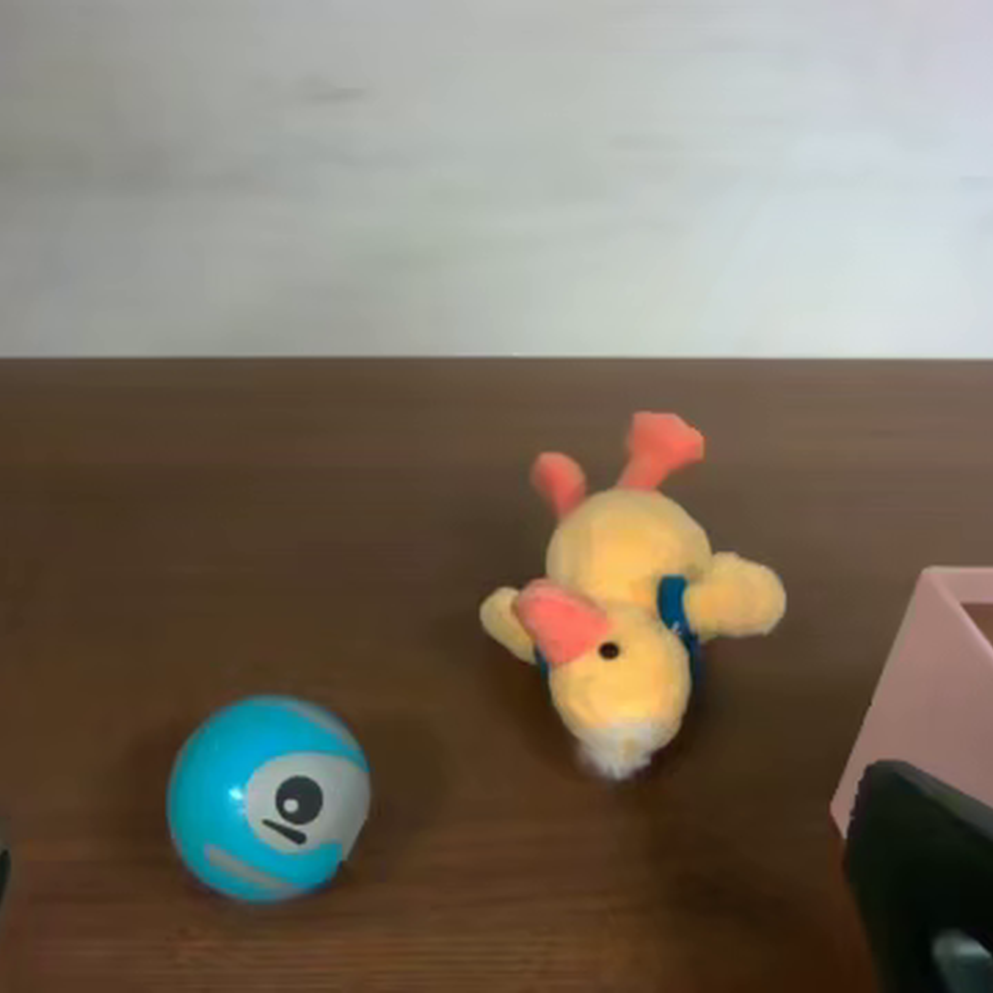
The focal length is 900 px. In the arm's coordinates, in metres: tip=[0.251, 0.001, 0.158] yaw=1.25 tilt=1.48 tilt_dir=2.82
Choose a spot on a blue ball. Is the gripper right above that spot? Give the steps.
Blue ball: at (268, 790)
Spot straight below the gripper: below the image
Gap right in the image: about -0.042 m
Gap up in the image: about 0.100 m
Image right, in the arm's axes = (cos(yaw), sin(yaw)) = (cos(1.25), sin(1.25)) = (0.315, 0.949)
Image up, in the arm's axes = (-sin(yaw), cos(yaw)) = (-0.949, 0.315)
Move = gap right * image right + gap up * image up = -0.042 * (0.315, 0.949) + 0.100 * (-0.949, 0.315) = (-0.108, -0.008) m
New position = tip + move = (0.251, 0.001) + (-0.108, -0.008) = (0.143, -0.007) m
Distance to move = sqrt((-0.108)^2 + (-0.008)^2) = 0.108 m
Lined up (within 0.02 m)? 0.108 >= 0.02, so no
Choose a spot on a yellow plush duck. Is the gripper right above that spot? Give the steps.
Yellow plush duck: at (641, 594)
Spot straight below the gripper: below the image
Gap right in the image: about 0.078 m
Gap up in the image: about 0.198 m
Image right, in the arm's axes = (cos(yaw), sin(yaw)) = (cos(1.25), sin(1.25)) = (0.315, 0.949)
Image up, in the arm's axes = (-sin(yaw), cos(yaw)) = (-0.949, 0.315)
Move = gap right * image right + gap up * image up = 0.078 * (0.315, 0.949) + 0.198 * (-0.949, 0.315) = (-0.163, 0.136) m
New position = tip + move = (0.251, 0.001) + (-0.163, 0.136) = (0.088, 0.137) m
Distance to move = sqrt((-0.163)^2 + 0.136^2) = 0.212 m
Lined up (within 0.02 m)? 0.212 >= 0.02, so no
